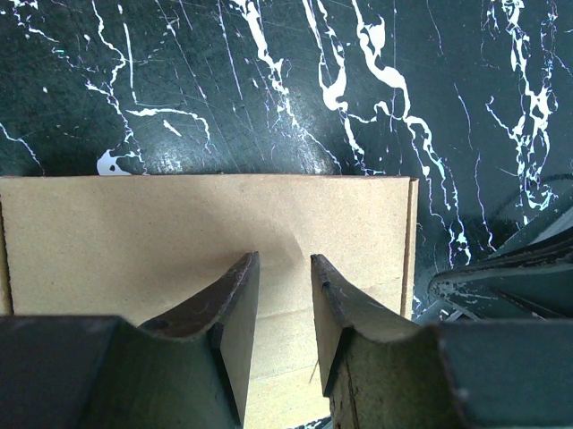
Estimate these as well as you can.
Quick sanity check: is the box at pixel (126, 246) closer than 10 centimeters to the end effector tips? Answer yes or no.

Yes.

